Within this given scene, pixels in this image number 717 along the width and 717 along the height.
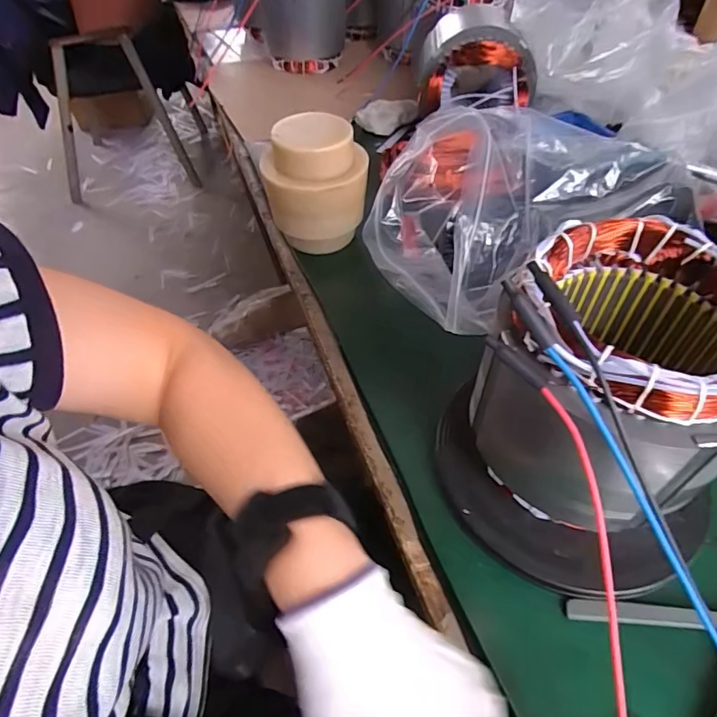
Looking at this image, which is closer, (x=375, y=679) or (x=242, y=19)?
(x=375, y=679)

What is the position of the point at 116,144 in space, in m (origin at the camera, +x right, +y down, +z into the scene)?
(-1.229, -1.090, 2.472)

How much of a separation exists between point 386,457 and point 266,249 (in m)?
1.578

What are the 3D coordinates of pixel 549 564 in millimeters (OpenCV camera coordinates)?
(128, 139, 327)

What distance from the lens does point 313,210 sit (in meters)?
0.503

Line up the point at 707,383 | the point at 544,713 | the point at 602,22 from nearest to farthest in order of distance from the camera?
the point at 707,383
the point at 544,713
the point at 602,22

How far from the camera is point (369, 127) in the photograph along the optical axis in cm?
76.8

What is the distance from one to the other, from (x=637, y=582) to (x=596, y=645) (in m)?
0.049

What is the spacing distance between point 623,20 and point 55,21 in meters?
2.164

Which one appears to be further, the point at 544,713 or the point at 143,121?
the point at 143,121

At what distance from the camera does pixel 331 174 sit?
502 mm

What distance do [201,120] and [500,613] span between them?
275.0 centimetres

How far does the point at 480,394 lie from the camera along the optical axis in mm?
349

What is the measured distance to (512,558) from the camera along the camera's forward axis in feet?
1.094

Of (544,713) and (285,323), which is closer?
(544,713)

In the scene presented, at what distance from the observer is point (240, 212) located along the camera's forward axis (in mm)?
2017

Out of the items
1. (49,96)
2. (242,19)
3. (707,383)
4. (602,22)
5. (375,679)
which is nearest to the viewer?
(375,679)

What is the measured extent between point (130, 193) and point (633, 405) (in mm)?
2410

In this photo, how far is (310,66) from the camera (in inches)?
37.20

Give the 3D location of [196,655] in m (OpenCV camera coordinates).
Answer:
(-0.128, 0.235, 0.385)

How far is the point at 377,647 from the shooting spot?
209 mm

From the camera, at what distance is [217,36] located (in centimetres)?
111.1

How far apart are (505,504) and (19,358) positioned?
12.39 inches
